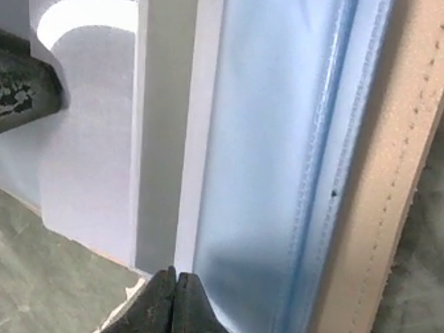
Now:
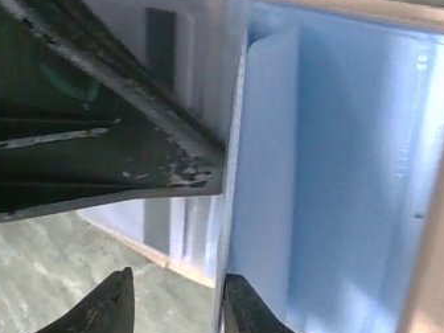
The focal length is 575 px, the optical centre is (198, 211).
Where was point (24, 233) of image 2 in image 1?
out of view
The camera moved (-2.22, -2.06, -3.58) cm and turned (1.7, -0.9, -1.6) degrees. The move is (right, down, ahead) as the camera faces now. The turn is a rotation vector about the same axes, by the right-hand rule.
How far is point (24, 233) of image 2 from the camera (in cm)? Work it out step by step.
Match in image 1: out of view, so can't triangulate
Estimated depth ≈ 30.0 cm
